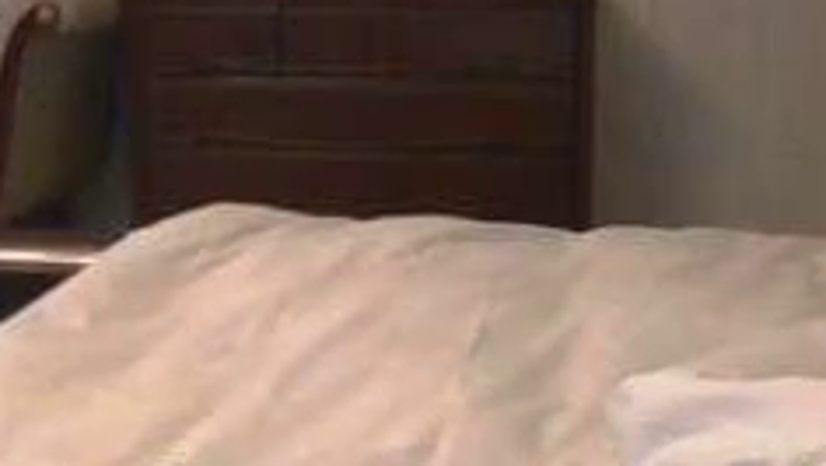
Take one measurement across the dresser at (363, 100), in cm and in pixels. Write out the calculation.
Real span ≈ 111.3 cm
Endpoints: (122, 96), (588, 104)
Apparent span = √((588 - 122)² + (104 - 96)²) = 466 px
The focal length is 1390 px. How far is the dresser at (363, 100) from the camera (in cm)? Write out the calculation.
Distance from the camera = focal length × real span / apparent span = 1390 × 111.3 / 466 = 332.0 cm
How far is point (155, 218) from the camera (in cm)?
336.4
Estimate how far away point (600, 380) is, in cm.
120.3
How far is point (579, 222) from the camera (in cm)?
327.8
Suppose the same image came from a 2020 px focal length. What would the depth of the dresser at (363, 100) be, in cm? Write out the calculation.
Distance from the camera = focal length × real span / apparent span = 2020 × 111.3 / 466 = 482.5 cm
